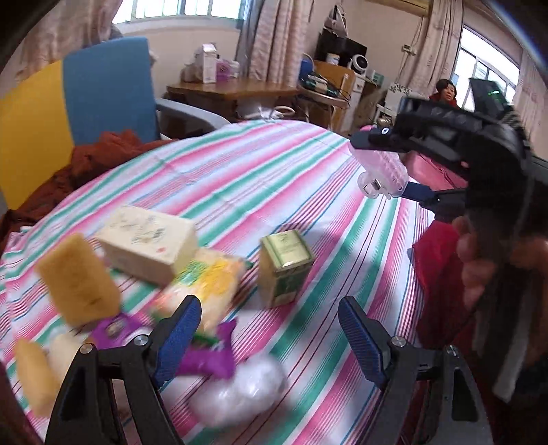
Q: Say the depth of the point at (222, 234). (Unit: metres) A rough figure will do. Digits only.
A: 0.24
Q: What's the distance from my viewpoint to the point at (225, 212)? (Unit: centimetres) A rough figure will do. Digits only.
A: 27
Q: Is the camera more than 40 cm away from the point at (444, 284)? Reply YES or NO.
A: NO
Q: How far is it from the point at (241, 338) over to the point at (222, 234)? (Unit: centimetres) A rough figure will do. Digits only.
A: 12
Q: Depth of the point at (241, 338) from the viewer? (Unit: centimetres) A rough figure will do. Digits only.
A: 17
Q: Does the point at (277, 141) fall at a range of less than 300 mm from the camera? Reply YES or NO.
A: NO
